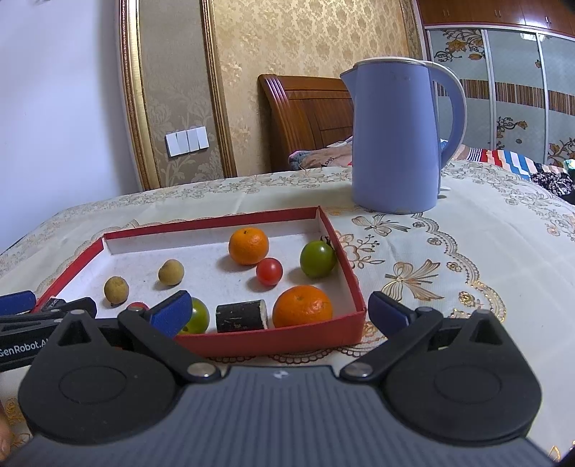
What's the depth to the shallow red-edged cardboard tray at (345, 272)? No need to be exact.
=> 22 centimetres
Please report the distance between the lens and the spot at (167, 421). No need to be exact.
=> 4 centimetres
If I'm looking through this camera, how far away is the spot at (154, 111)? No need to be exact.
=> 86 centimetres
